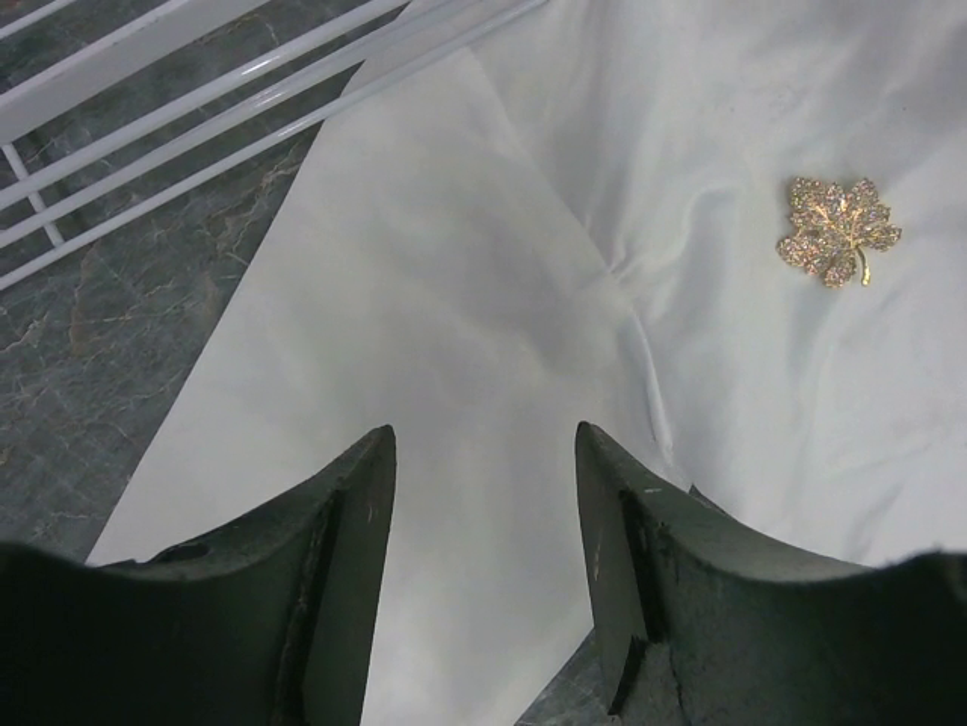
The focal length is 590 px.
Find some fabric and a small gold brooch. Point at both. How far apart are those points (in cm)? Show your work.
Fabric: at (522, 248), depth ≈ 22.3 cm
Small gold brooch: at (837, 223), depth ≈ 22.2 cm
Gap in the image plane ≈ 12.0 cm
Depth gap = 22.3 - 22.2 = 0.1 cm
Total distance = sqrt(gap in the image plane^2 + depth gap^2) = sqrt(12.0^2 + 0.1^2) = 12.0 cm
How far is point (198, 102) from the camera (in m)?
0.215
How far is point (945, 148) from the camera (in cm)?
22.3
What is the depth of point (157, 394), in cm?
21.9
